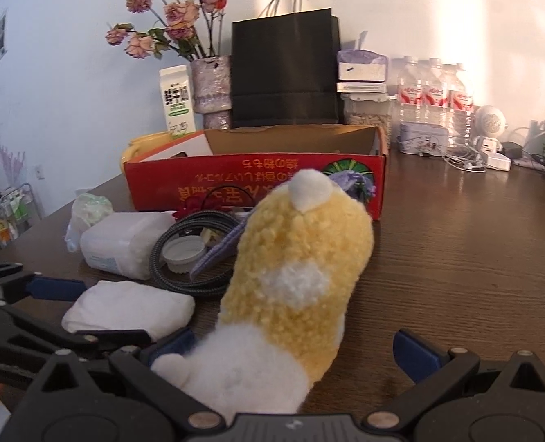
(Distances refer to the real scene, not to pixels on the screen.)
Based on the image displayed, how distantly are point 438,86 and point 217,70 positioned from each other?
0.53m

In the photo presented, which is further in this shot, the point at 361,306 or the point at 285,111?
the point at 285,111

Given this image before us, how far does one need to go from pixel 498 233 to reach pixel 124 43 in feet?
3.85

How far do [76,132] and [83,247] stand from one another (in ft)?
3.88

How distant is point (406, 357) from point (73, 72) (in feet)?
4.76

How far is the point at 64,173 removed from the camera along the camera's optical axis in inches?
49.40

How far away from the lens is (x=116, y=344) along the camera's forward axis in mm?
143

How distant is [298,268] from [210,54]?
73.0 cm

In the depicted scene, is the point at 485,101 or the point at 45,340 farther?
the point at 485,101

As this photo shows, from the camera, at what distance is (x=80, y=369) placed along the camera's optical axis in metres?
0.07

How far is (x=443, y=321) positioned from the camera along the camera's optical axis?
17.3cm

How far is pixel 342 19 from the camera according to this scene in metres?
0.63

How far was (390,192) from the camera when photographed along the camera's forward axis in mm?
386

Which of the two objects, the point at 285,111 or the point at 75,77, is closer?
the point at 285,111

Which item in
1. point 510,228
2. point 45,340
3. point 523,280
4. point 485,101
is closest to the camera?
point 45,340

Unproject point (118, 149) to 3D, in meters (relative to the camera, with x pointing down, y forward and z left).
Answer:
(-0.293, 1.061, 0.599)

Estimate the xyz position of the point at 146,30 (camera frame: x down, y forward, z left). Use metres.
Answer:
(-0.648, 0.806, 0.424)

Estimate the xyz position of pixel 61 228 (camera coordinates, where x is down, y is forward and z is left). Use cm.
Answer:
(0.0, 40.1, 33.6)

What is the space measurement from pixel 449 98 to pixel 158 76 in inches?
33.35

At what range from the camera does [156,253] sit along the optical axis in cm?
23.6

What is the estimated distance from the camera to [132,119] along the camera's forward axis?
3.215ft

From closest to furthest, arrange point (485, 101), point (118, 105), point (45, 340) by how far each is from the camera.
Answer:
1. point (45, 340)
2. point (485, 101)
3. point (118, 105)

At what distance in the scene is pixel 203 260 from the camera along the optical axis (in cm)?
21.5
